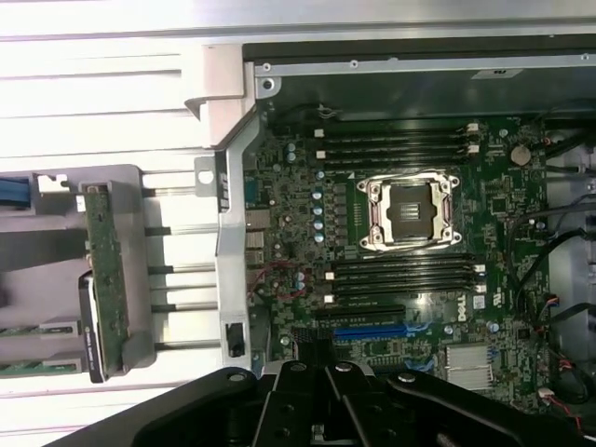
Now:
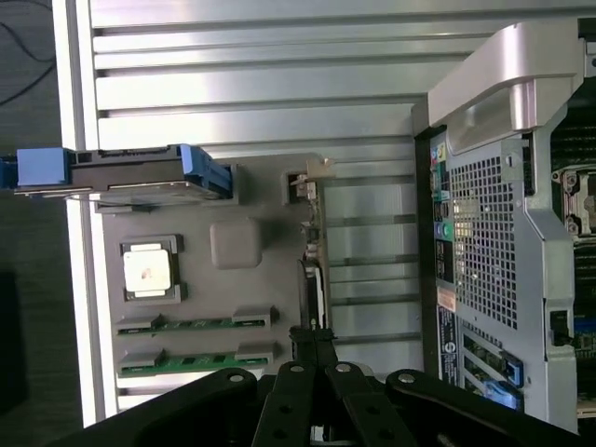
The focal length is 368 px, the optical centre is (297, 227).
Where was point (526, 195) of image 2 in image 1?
[221, 210]
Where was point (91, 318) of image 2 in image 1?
out of view
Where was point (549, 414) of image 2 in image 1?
hidden
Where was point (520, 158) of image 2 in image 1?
[212, 176]
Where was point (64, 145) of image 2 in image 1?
out of view
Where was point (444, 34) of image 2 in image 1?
hidden
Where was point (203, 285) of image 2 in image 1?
[22, 292]
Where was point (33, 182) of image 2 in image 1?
out of view
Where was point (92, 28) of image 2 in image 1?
out of view
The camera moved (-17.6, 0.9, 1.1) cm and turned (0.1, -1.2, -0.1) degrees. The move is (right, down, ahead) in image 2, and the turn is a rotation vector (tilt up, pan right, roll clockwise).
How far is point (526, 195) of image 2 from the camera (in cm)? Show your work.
Same point in image 1: (221, 210)
Lens distortion: small
Corrected for the turn = (221, 210) rotated by (-0.1, 1.2, 0.1) degrees = (229, 211)
Disparity in x = 229 − 526 = -297 px
Pixels from centre = 229 − 297 = -68 px
Depth = (focal length × move right − pixels from centre × move ahead) ÷ disparity = (368 × (-17.6) − (-68) × 1.1) ÷ (-297) = (-6476.8 − (-74.8)) ÷ (-297) = -6402 ÷ (-297) = 21.6 cm
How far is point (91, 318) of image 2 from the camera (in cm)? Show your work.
Same point in image 1: out of view, so can't triangulate
Depth ≈ 36.9 cm
